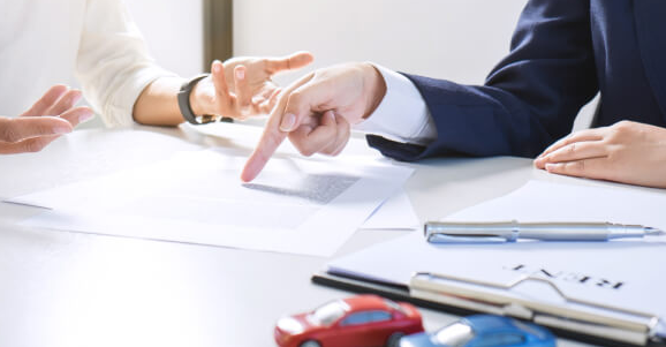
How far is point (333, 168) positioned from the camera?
3.03 feet

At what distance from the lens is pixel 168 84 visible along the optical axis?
50.9 inches

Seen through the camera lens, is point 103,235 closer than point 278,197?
Yes

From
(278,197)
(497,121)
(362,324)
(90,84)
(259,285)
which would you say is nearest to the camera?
(362,324)

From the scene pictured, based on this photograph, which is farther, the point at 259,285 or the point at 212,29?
the point at 212,29

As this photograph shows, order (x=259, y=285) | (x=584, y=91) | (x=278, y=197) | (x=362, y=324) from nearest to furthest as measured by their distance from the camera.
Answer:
(x=362, y=324) < (x=259, y=285) < (x=278, y=197) < (x=584, y=91)

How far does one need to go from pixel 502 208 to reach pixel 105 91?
3.24 ft

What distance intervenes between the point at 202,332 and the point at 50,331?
9cm

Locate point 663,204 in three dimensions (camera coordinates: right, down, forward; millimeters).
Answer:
(311, 30, 709)

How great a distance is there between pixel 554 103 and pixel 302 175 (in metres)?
0.52

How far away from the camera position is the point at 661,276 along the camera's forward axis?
49 centimetres

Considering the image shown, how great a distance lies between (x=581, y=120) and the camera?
238 cm

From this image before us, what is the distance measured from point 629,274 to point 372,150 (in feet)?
2.05

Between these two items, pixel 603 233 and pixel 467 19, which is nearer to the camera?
pixel 603 233

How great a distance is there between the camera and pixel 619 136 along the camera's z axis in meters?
0.91

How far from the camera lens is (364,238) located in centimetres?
63

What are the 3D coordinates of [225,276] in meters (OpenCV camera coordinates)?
(-0.08, 0.07, 0.52)

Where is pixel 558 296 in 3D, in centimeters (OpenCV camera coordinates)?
(13, 7, 44)

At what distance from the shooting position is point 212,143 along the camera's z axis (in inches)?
42.8

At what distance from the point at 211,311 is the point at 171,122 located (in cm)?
82

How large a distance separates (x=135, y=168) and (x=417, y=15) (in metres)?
1.82

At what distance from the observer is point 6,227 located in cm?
63

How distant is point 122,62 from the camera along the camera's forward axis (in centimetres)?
144
